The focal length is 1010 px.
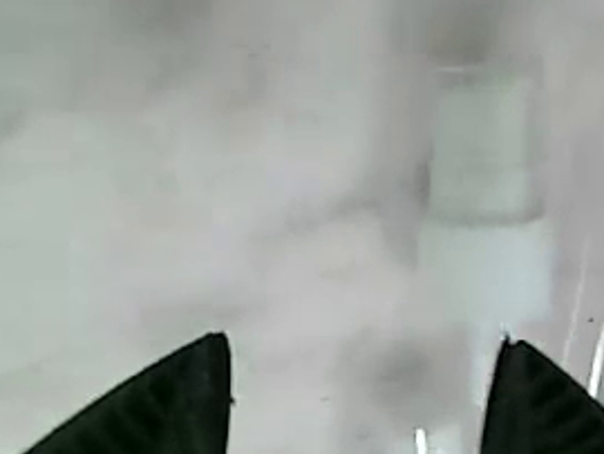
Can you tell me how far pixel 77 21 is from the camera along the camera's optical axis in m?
0.158

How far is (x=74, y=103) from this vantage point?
163mm

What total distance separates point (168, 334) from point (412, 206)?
51 millimetres

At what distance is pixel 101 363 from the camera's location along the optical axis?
0.580 feet

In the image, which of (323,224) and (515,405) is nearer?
(515,405)

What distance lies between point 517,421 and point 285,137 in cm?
7.3

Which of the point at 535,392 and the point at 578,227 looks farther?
the point at 578,227

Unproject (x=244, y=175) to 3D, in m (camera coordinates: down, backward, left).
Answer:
(-0.009, -0.177, 0.010)

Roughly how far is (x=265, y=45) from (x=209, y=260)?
3.9 cm

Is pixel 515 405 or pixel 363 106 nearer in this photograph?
pixel 515 405

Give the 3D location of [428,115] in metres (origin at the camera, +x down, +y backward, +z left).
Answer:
(-0.020, -0.185, -0.023)

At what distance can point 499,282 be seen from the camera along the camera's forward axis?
0.632ft

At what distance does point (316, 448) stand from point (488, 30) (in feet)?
0.283

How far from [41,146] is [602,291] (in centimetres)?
12.0

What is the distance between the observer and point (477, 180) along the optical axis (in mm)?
186

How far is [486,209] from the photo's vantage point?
187 mm

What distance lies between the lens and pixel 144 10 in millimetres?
161

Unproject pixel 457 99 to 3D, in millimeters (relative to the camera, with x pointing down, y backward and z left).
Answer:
(-23, -184, -28)

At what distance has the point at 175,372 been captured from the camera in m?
0.133

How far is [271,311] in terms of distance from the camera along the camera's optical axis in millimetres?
186

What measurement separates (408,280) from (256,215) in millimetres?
35
